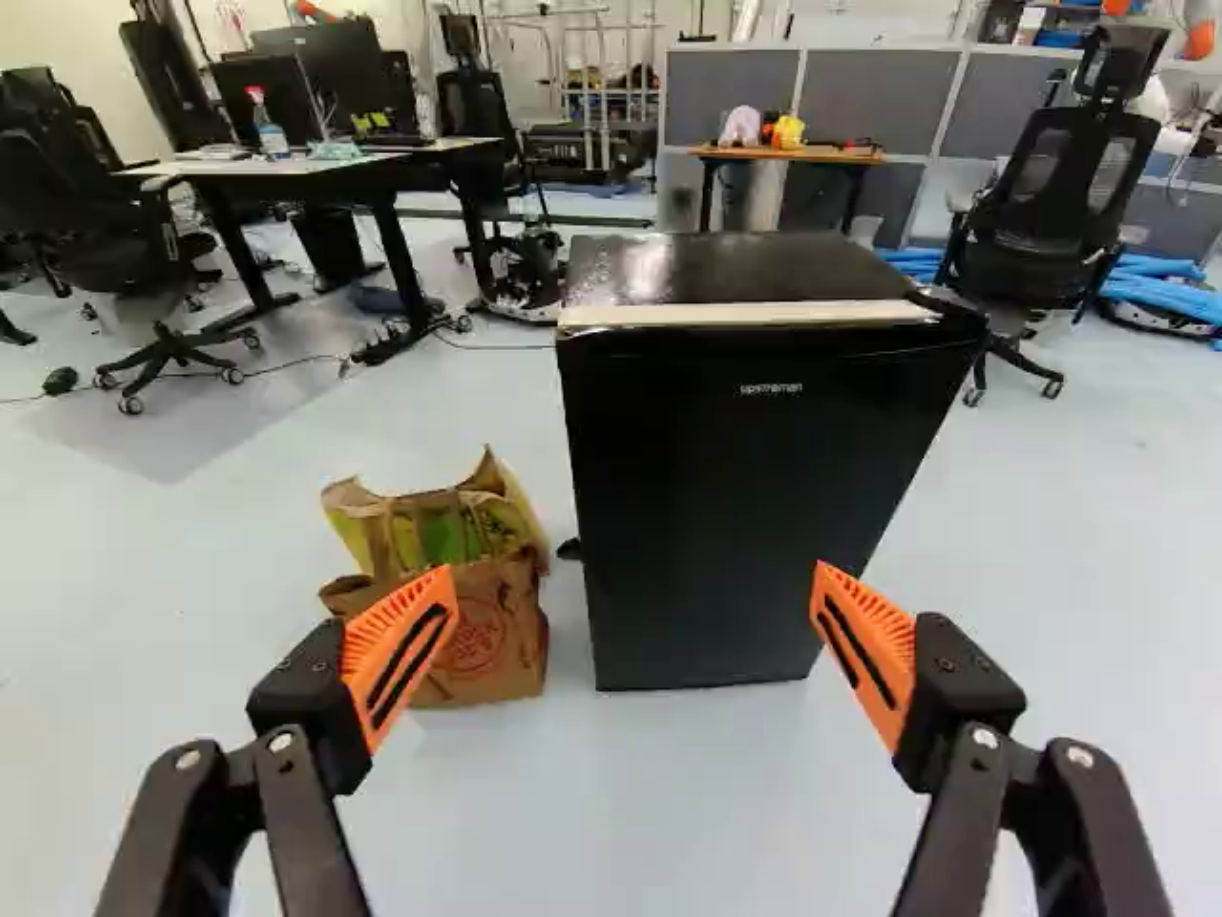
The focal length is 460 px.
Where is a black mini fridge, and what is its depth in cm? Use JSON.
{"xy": [764, 497], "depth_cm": 61.6}
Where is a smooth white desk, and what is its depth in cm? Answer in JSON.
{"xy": [403, 157], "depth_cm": 165.7}
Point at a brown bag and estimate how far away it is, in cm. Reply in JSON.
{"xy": [487, 660], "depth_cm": 91.1}
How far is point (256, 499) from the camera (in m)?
1.438
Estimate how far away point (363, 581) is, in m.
0.826
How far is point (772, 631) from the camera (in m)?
0.848
